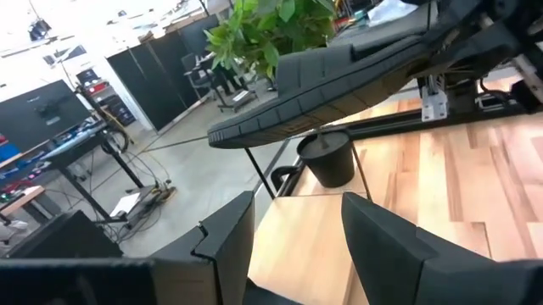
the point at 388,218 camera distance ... 8 centimeters.
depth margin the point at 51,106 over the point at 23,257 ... 66 centimeters.
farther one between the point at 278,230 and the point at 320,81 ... The point at 278,230.
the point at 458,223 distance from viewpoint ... 41 centimeters.
